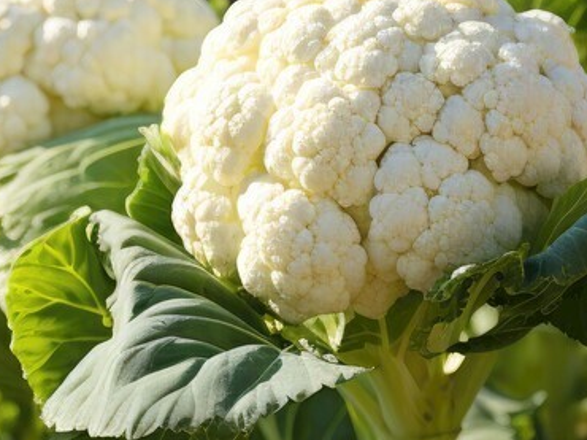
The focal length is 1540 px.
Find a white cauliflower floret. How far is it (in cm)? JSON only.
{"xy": [375, 134], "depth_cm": 53.7}
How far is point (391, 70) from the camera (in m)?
0.55
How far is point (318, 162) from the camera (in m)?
0.54
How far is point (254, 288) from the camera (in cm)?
55.0
